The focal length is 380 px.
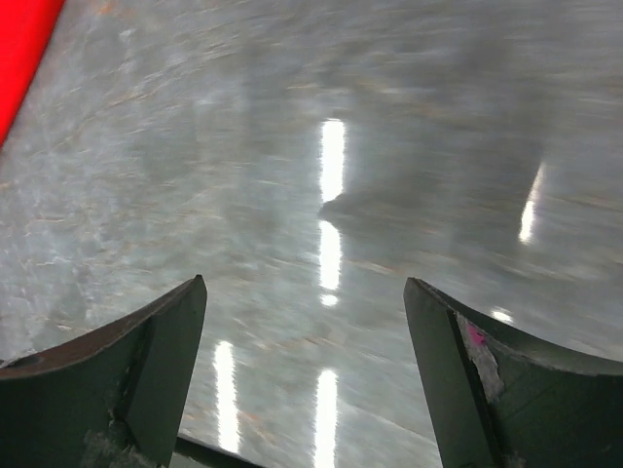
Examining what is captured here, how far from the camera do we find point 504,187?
6.45 inches

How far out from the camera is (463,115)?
0.16 metres

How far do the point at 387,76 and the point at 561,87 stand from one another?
6.8 cm

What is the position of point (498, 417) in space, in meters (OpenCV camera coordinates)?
(0.039, 0.038, 0.078)

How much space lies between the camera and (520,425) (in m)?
0.07

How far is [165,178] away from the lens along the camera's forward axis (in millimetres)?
234

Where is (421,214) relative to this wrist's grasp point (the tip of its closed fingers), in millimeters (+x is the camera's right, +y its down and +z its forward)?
(55, -31, 31)

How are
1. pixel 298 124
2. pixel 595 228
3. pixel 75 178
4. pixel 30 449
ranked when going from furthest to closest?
pixel 75 178, pixel 298 124, pixel 595 228, pixel 30 449

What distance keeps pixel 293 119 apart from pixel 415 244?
87 millimetres

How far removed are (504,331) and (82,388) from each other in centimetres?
9.2

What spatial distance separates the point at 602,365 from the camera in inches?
2.64

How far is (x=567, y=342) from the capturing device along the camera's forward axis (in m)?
0.17

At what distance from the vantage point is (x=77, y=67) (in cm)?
23.7

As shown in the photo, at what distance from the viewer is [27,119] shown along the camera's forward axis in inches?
10.51

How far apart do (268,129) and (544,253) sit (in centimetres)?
14.4

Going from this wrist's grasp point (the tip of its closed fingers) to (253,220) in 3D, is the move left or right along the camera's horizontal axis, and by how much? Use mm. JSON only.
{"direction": "left", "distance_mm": 30}

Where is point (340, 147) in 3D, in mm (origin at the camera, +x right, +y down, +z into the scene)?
(15, -43, 187)

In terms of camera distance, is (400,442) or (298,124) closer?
(298,124)

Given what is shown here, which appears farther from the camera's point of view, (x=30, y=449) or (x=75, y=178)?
(x=75, y=178)

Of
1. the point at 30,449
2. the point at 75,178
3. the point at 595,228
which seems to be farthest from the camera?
the point at 75,178

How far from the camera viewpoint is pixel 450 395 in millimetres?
104

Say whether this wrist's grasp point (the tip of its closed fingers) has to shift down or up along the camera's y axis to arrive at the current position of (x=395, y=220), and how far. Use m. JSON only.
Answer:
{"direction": "up", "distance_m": 0.028}

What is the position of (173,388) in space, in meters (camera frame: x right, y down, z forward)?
(-0.041, 0.046, 0.113)

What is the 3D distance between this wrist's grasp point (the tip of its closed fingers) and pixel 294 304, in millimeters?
77

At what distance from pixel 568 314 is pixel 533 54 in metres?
0.11

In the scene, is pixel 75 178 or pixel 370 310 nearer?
pixel 370 310

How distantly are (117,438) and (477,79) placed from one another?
17.3cm
